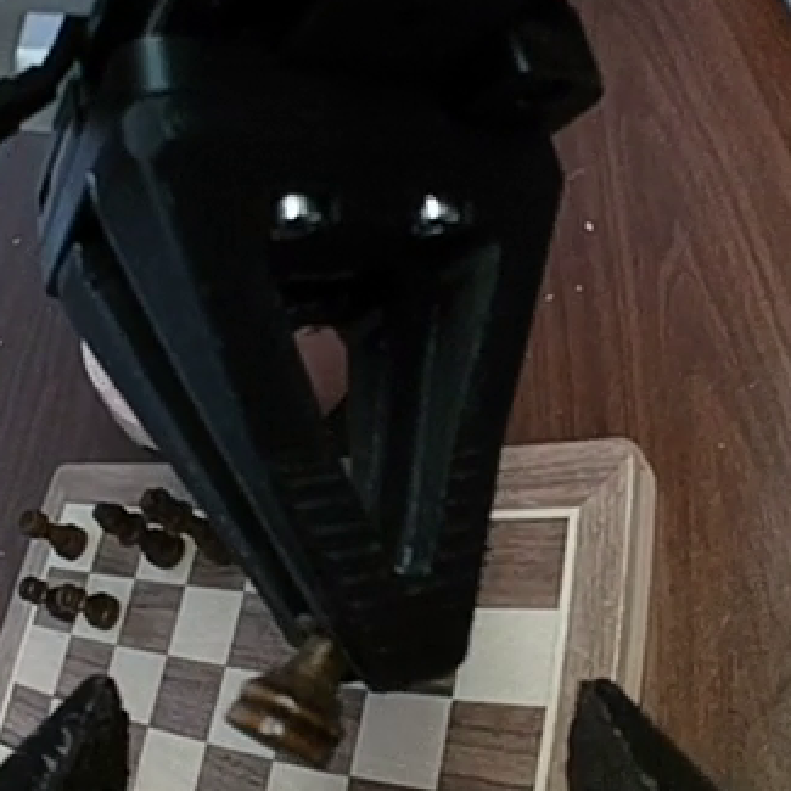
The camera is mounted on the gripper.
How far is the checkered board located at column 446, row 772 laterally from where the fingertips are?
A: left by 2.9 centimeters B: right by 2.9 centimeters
B

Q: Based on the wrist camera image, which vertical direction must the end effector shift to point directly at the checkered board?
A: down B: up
A

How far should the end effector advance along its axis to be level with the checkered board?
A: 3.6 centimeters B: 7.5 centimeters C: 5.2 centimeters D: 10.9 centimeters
B

